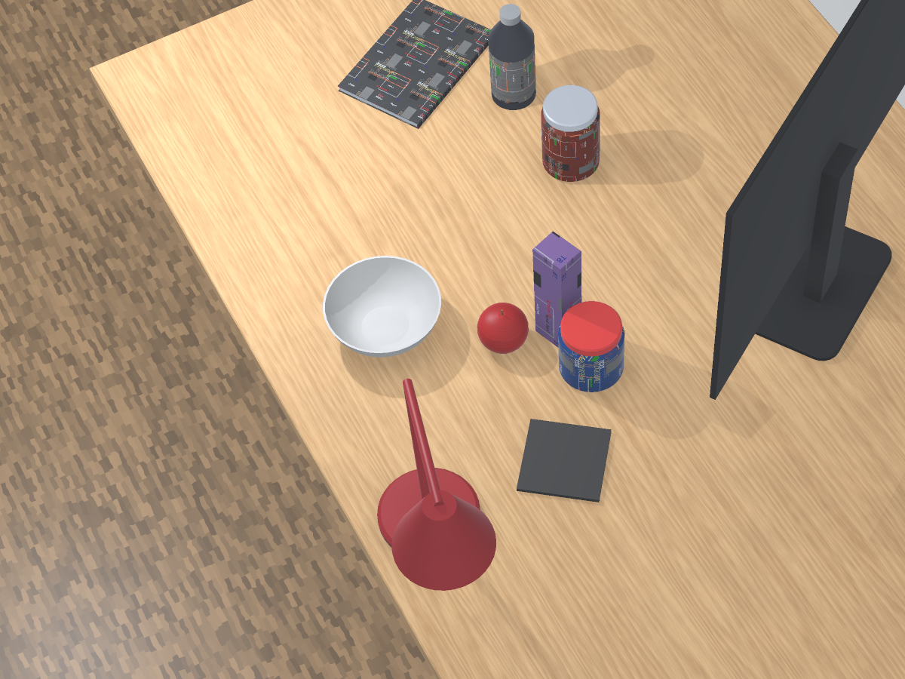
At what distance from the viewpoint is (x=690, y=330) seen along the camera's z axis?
2807 millimetres

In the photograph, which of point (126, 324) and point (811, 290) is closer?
point (811, 290)

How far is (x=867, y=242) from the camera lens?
112.65 inches

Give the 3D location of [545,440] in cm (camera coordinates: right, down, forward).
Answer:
(12.3, 13.4, 271.4)

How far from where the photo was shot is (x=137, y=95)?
310.2cm

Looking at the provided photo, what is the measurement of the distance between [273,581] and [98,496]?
0.379 meters

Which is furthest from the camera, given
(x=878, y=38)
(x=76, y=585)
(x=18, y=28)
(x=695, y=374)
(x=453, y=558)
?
(x=18, y=28)

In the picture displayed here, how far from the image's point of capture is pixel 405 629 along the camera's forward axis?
3.587 meters

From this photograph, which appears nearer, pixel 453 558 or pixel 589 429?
pixel 453 558

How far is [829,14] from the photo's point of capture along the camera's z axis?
372.1 centimetres

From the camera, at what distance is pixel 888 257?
2.845m

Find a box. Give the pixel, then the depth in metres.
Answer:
[555, 283], 2.681 metres

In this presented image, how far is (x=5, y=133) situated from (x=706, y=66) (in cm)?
177.8

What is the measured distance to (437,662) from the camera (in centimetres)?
255.1

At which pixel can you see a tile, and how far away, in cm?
[564, 460], 269.6 cm

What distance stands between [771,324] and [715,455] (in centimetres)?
21.7

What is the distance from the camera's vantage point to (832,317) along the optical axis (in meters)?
2.794

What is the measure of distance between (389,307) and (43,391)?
1.270 m

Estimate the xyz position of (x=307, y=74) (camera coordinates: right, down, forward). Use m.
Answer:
(-0.219, -0.400, 3.107)
